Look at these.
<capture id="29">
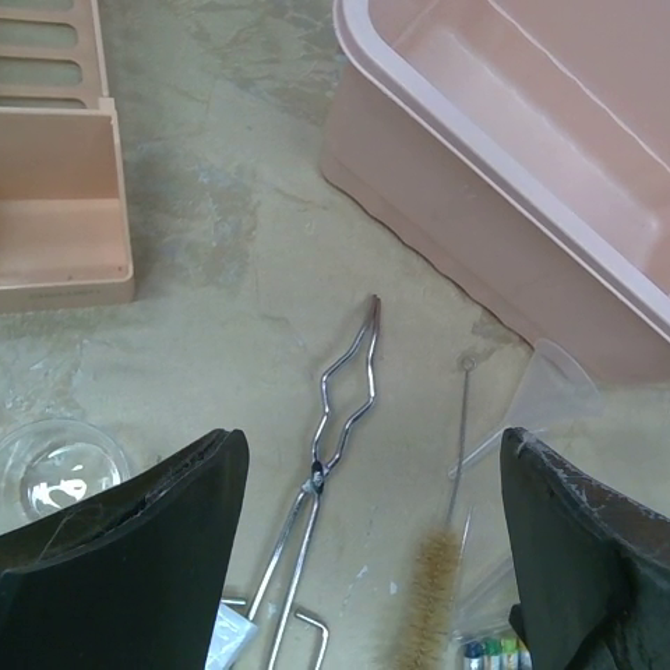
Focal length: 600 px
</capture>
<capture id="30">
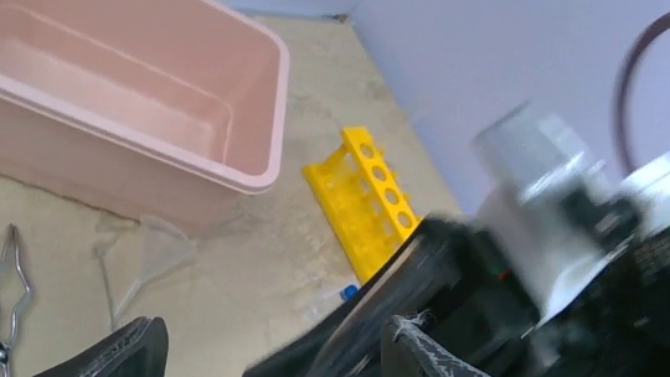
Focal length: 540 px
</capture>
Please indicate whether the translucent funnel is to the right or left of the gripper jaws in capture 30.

Left

